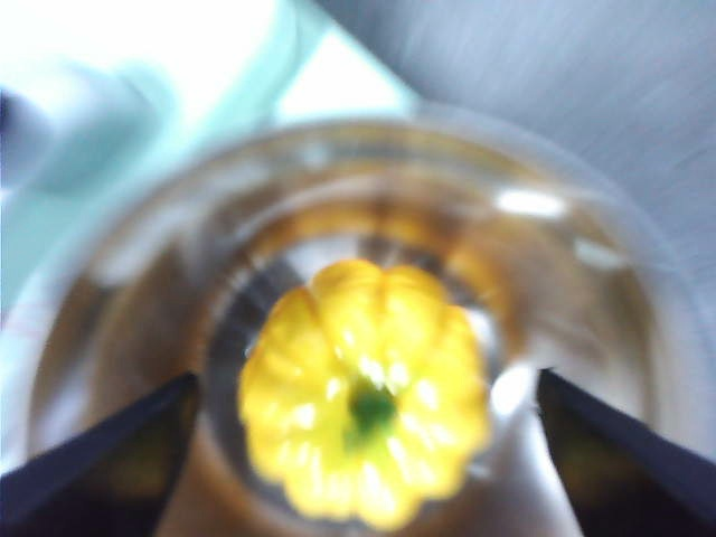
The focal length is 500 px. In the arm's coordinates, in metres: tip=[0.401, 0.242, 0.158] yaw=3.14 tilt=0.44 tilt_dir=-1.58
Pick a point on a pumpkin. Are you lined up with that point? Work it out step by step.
Pumpkin: at (367, 431)
Spot straight below the gripper: (369, 379)
Error right in the image ≈ -0.001 m
Error up in the image ≈ -0.016 m
Image right, in the arm's axes = (cos(yaw), sin(yaw)) = (cos(3.14), sin(3.14)) = (-1.000, 0.002)
Image up, in the arm's axes = (-sin(yaw), cos(yaw)) = (-0.002, -1.000)
Move = error right × image right + error up × image up = -0.001 × (-1.000, 0.002) + (-0.016) × (-0.002, -1.000) = (0.001, 0.016) m
New position = tip + move = (0.401, 0.242) + (0.001, 0.016) = (0.402, 0.258) m
Distance to move = √(0.001² + 0.016²) = 0.016 m
Lined up (within 0.02 m)? 0.016 < 0.02, so yes
